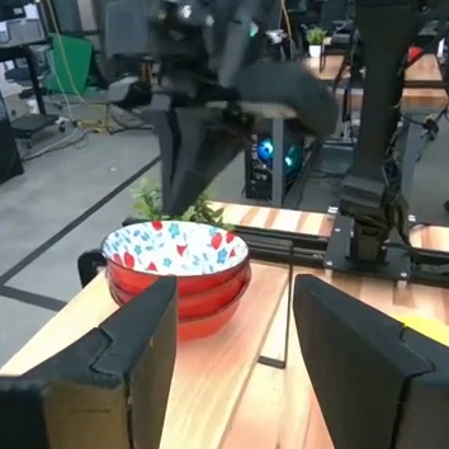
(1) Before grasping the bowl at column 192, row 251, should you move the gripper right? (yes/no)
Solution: no
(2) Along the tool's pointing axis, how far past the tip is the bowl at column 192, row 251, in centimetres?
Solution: 25.4 centimetres
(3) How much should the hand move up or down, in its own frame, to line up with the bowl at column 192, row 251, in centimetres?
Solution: 9.9 centimetres down
